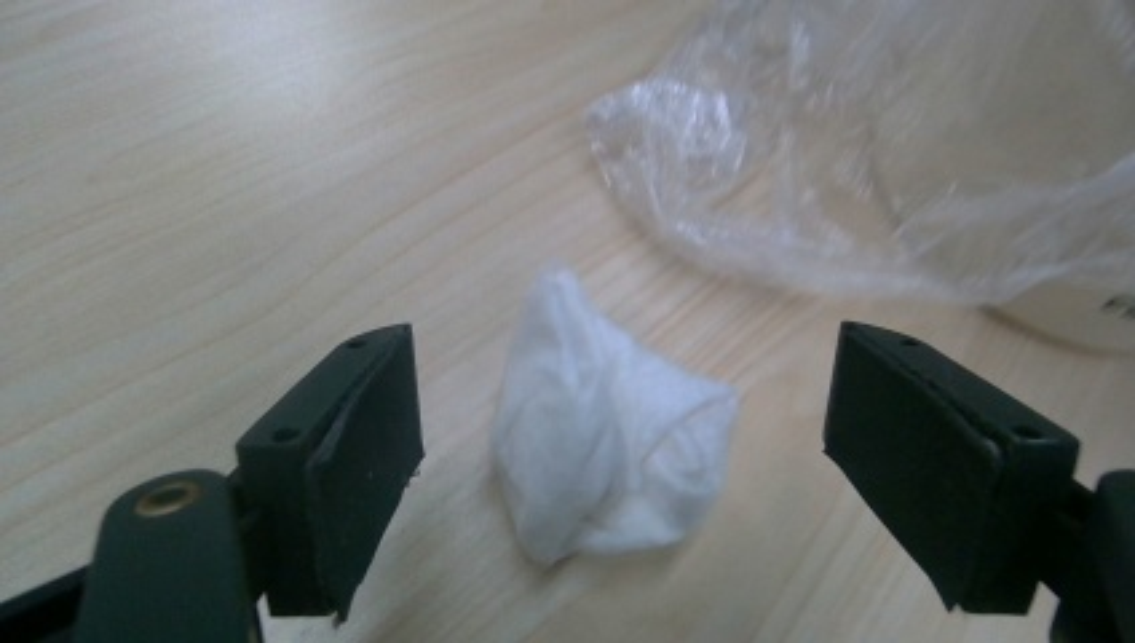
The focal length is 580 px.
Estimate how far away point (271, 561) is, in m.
0.066
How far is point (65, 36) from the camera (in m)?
0.178
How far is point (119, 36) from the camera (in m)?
0.182
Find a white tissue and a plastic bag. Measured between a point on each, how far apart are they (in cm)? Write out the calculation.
White tissue: at (611, 424), depth ≈ 12.7 cm
Plastic bag: at (865, 146), depth ≈ 19.3 cm
Difference across the image ≈ 12.1 cm
Depth difference = 19.3 − 12.7 = 6.6 cm
Distance = √(difference across the image² + depth difference²) = √(12.1² + 6.6²) = 13.8 cm
